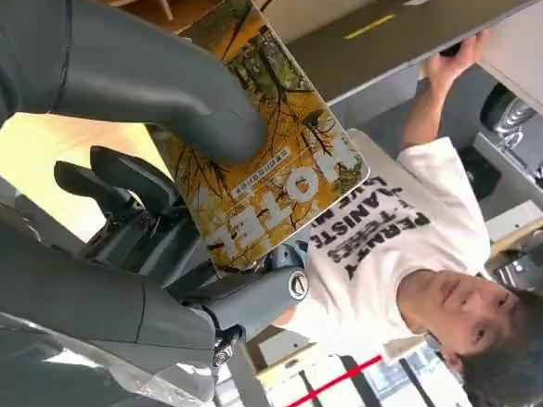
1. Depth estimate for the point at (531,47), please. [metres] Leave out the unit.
0.642
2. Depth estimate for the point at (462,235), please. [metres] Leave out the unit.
0.824
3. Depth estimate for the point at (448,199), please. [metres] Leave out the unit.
0.865
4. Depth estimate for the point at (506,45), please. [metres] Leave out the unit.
0.684
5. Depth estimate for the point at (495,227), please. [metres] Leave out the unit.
2.560
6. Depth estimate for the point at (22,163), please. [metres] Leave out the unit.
0.518
